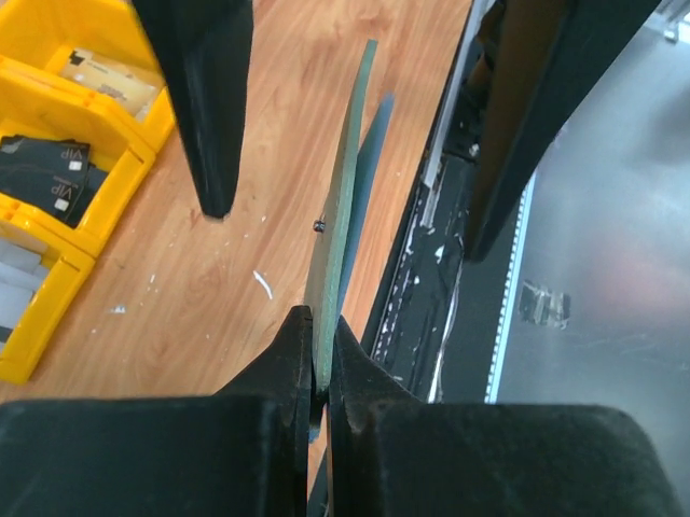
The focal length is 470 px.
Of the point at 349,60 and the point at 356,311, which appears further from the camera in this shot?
the point at 349,60

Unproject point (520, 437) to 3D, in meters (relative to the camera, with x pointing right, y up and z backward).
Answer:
(0.012, -0.013, -0.033)

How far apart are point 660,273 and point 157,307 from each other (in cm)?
56.5

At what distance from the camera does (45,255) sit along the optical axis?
40.9cm

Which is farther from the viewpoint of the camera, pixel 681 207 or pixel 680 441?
pixel 681 207

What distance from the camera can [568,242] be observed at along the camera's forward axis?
0.550 meters

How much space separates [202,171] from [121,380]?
14.15 inches

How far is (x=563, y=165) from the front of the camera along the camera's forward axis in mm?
589

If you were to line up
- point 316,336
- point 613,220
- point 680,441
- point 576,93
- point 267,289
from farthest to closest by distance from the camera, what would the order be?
point 613,220 → point 680,441 → point 267,289 → point 316,336 → point 576,93

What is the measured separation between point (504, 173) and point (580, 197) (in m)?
0.540

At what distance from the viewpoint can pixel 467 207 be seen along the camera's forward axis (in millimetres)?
541

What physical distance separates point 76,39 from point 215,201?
1.710ft

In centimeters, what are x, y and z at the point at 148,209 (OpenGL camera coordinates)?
(-20.0, 5.0, -46.3)

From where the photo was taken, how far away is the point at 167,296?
0.437 meters

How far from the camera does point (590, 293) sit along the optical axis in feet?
1.741

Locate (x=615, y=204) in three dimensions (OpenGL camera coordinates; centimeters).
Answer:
(33.2, 6.7, -58.4)

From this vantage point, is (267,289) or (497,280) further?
(497,280)

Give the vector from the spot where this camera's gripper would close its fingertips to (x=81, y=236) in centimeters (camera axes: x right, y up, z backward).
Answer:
(-22.3, 3.9, -24.5)

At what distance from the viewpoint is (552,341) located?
50.0cm

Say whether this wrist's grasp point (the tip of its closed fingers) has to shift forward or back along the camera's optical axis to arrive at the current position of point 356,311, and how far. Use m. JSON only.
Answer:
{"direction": "forward", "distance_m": 0.320}

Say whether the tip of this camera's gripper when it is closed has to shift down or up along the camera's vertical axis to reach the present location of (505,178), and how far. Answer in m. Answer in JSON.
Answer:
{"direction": "up", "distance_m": 0.038}

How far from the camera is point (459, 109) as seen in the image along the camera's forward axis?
23.08 inches

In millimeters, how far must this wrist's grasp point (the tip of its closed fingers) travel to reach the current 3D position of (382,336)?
326

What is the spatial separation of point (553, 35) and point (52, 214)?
46.2 cm

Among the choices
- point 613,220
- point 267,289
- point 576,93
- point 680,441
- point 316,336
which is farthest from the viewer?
point 613,220

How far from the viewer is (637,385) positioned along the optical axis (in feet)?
1.650

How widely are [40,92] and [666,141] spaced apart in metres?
0.744
